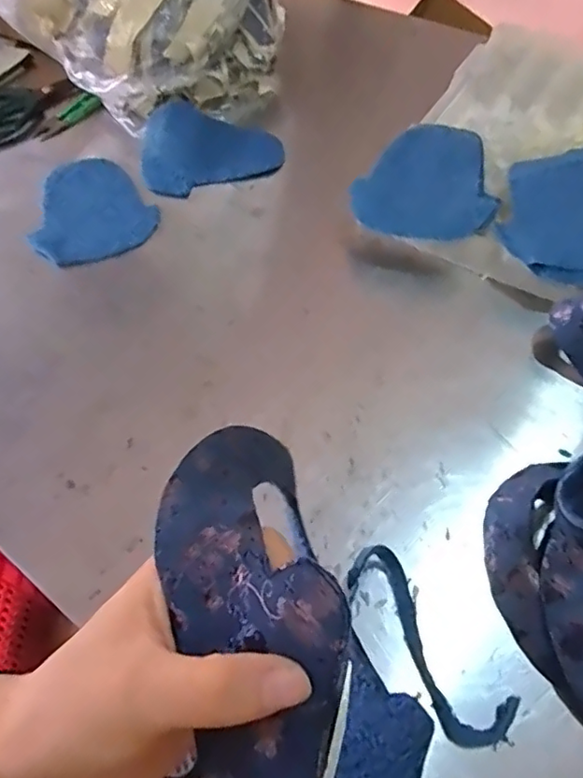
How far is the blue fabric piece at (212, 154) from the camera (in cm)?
62.0
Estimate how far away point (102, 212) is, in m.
0.579
